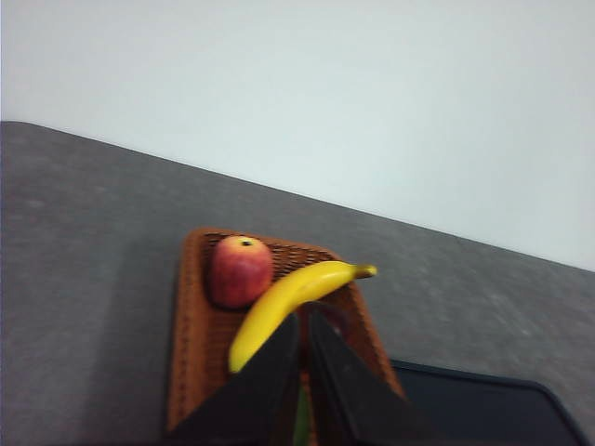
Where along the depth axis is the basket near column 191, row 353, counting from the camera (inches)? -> Approx. 13.0 inches.
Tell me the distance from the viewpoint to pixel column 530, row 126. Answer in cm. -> Approx. 77.1 centimetres.
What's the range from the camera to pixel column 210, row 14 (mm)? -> Approx. 610 millimetres.
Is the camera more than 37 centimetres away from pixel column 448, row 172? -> Yes.
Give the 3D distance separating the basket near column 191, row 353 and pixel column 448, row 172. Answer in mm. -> Approx. 627 millimetres.
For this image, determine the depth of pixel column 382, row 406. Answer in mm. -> Approx. 75 millimetres.
